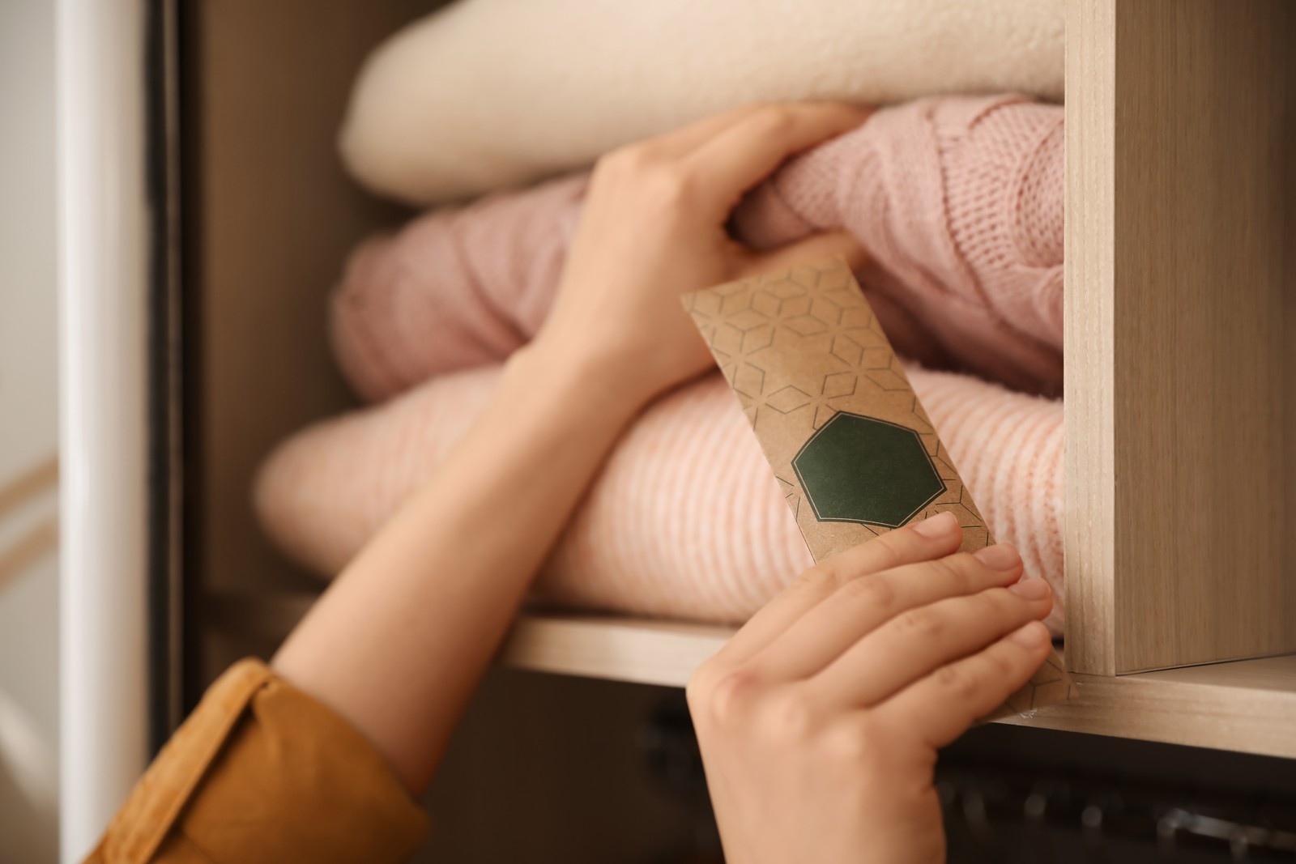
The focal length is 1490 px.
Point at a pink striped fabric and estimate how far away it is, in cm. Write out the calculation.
Position in the image: (664, 490)
Edges: (256, 496), (1059, 490)
Size in the image = sqrt((1059 - 256)^2 + (496 - 490)^2) = 803 px
Actual size ≈ 32.6 cm
Distance from the camera = focal length * actual size / size in the image = 1490 * 32.6 / 803 = 60.5 cm
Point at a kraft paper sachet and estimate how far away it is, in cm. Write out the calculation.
Position in the image: (839, 417)
Edges: (742, 281), (1041, 705)
Size in the image = sqrt((1041 - 742)^2 + (705 - 281)^2) = 519 px
Actual size ≈ 18.2 cm
Distance from the camera = focal length * actual size / size in the image = 1490 * 18.2 / 519 = 52.3 cm
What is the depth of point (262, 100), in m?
0.801
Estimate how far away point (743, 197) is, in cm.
64.0
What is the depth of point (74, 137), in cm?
67.4
